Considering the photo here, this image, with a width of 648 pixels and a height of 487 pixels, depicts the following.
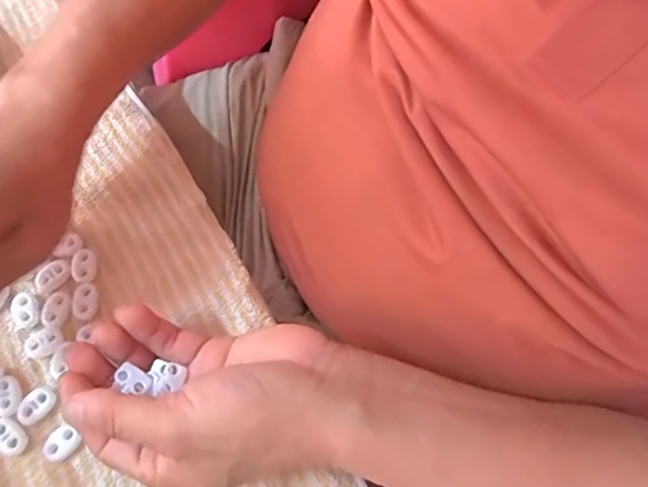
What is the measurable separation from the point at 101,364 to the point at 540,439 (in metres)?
0.212

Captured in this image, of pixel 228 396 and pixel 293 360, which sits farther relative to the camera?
pixel 293 360

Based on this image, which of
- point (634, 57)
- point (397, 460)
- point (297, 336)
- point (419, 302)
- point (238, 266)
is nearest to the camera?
point (634, 57)

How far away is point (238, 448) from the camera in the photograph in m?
0.221

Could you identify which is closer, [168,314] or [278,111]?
[168,314]

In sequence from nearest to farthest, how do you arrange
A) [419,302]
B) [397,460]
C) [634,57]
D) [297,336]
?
1. [634,57]
2. [397,460]
3. [297,336]
4. [419,302]

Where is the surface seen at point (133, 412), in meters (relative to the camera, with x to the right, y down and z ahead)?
(-0.083, 0.073, 0.225)

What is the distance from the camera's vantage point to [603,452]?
262mm

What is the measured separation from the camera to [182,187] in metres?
0.355

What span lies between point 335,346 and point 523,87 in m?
0.136

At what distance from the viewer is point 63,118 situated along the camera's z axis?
0.270 meters

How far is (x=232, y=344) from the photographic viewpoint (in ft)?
0.940

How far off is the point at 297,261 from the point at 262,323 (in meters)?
0.044

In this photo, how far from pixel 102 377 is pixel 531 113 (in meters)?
0.233

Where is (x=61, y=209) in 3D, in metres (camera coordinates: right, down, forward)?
(-0.132, -0.017, 0.258)

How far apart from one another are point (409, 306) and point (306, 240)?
72 millimetres

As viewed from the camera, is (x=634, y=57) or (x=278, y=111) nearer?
(x=634, y=57)

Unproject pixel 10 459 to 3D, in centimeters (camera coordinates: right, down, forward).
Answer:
(-17.1, 11.8, 27.3)

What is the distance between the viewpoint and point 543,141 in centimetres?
23.7

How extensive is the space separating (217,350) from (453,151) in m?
0.153

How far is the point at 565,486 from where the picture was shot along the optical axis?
252mm

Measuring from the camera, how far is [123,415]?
0.227 metres

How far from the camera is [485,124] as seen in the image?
25.1cm
